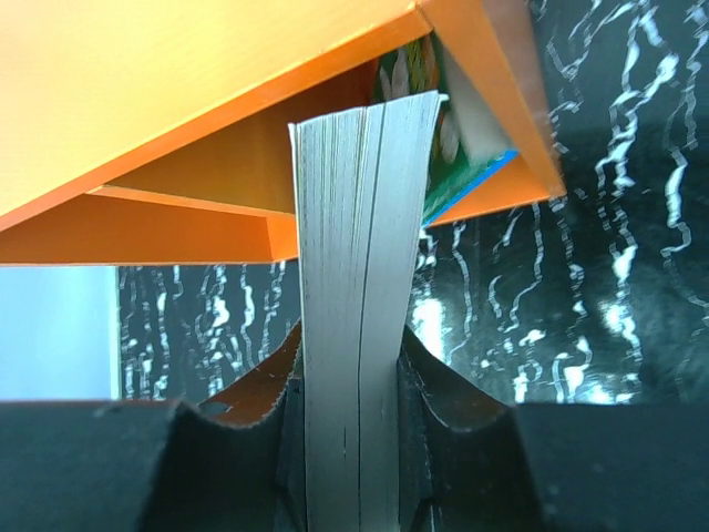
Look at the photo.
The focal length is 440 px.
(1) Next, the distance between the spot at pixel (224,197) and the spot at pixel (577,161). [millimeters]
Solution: I'd say 316 millimeters.
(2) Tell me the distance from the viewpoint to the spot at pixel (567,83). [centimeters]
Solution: It's 38.9 centimeters away.
